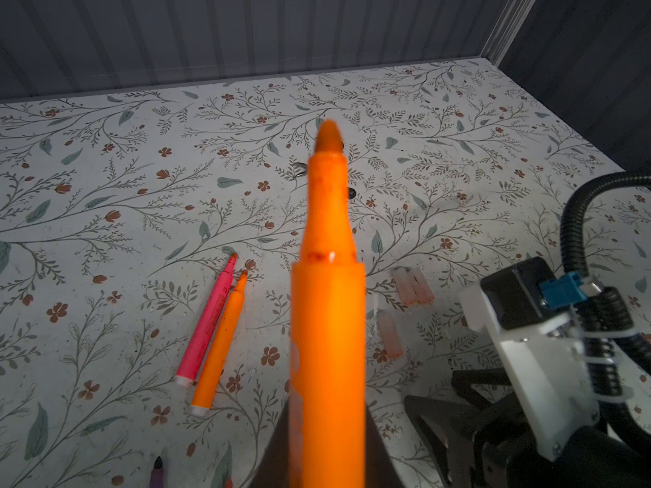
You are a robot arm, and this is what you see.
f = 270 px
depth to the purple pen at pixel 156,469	0.196 m
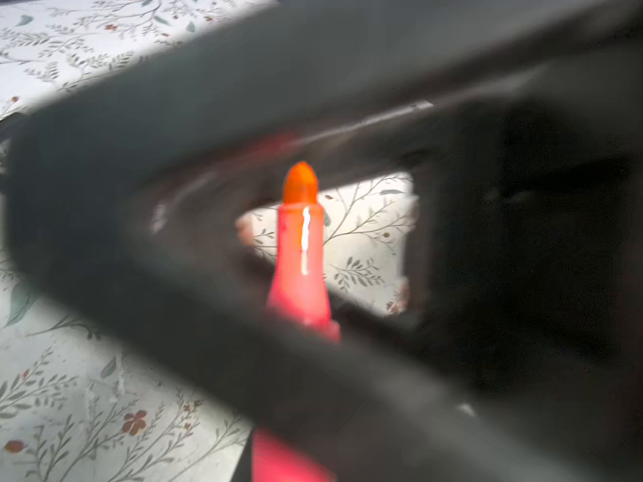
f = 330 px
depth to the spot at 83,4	0.426 m
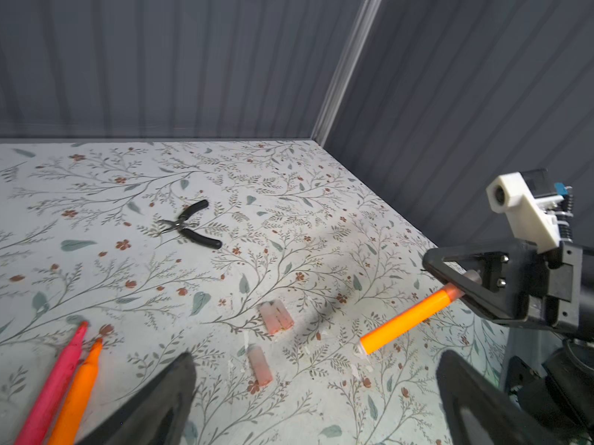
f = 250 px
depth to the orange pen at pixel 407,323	0.226 m
